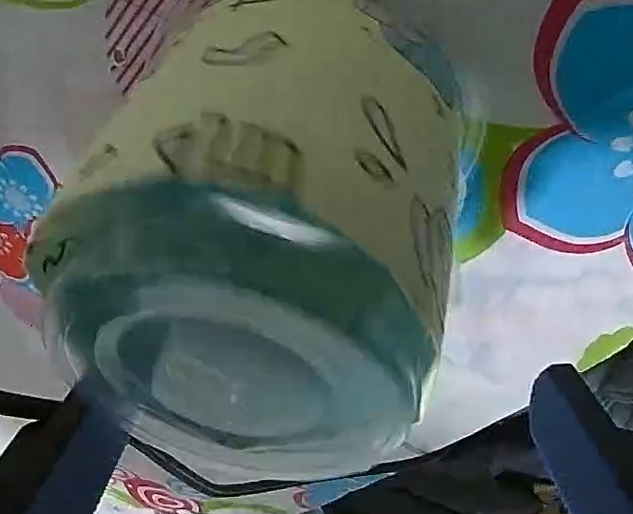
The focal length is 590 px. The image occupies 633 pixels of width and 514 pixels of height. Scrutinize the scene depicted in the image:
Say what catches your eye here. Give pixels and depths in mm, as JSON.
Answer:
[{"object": "cup", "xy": [265, 209], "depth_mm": 59}]

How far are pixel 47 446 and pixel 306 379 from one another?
4.5 cm

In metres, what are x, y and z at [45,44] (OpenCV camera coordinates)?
(-0.067, -0.050, 0.125)

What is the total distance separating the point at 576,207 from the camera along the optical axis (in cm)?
13.3

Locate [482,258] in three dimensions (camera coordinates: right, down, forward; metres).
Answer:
(0.044, 0.001, 0.151)

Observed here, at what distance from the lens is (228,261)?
0.198 ft

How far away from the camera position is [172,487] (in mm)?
321

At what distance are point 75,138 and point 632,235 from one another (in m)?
0.149

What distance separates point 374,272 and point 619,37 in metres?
0.080

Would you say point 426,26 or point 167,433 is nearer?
point 167,433

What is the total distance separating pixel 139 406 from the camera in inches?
3.26

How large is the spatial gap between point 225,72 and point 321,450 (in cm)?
5.5

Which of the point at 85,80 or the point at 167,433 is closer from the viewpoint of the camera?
the point at 167,433

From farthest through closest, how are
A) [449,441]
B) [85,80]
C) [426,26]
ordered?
[449,441] > [85,80] > [426,26]

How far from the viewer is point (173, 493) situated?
1.077 ft

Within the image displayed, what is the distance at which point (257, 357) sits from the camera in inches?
2.74

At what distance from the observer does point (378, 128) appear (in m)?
0.075

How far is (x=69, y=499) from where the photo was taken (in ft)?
0.268
